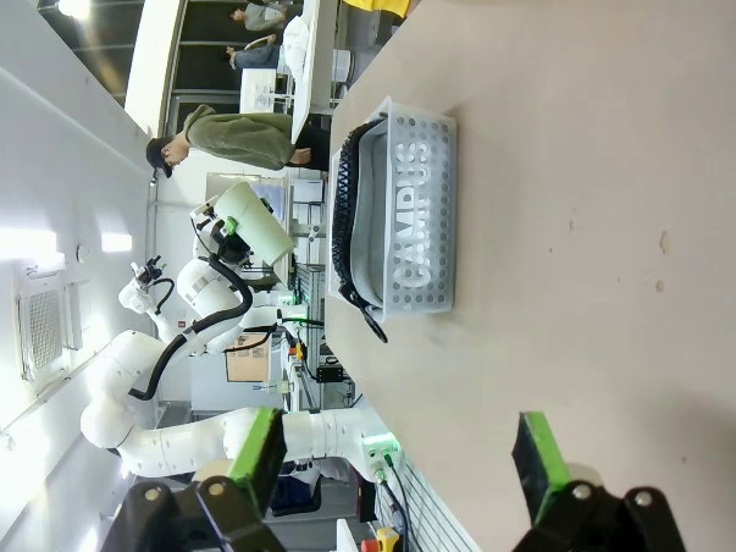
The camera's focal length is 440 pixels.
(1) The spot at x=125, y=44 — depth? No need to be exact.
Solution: Approx. 409 centimetres.
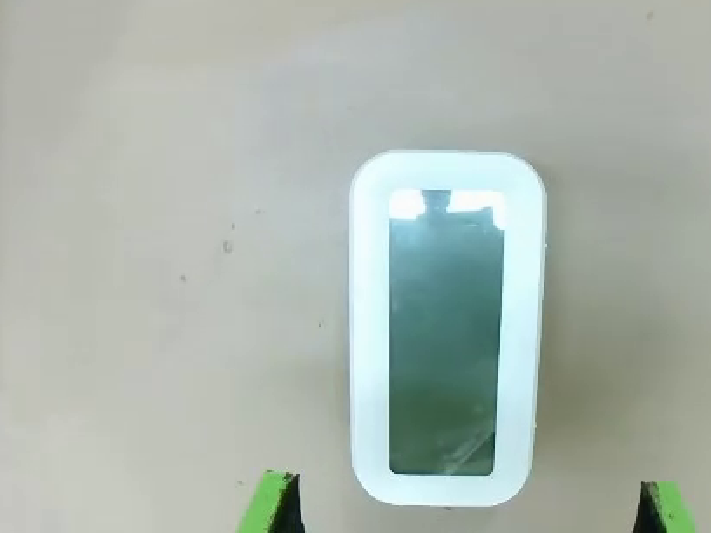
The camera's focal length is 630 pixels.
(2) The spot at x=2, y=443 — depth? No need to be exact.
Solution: Approx. 32 centimetres.
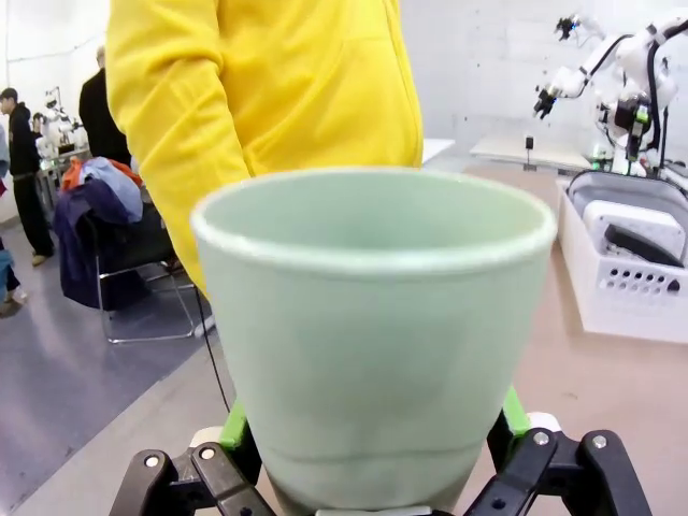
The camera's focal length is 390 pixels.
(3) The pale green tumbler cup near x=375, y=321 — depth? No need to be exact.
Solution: Approx. 6 centimetres.
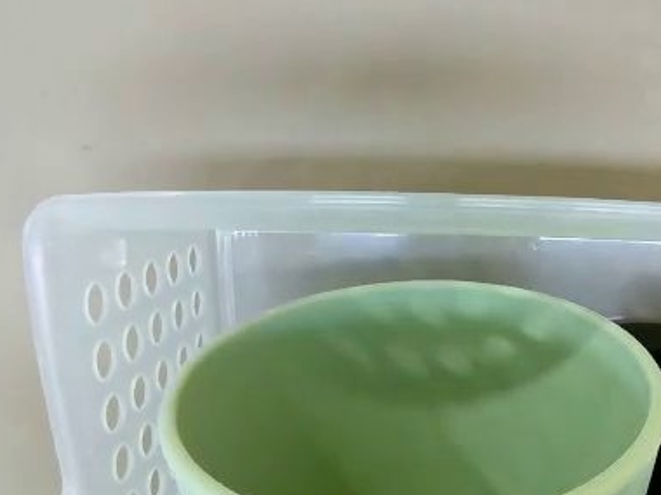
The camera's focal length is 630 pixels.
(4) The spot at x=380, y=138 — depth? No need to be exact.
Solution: Approx. 17 centimetres.
